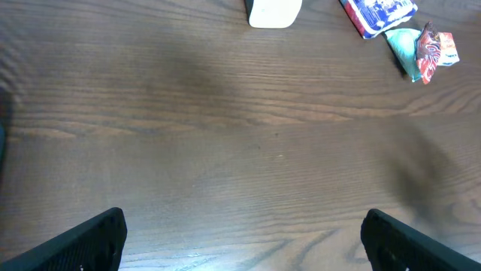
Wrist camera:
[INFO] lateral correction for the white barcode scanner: right
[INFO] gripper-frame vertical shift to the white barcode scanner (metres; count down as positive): -0.077
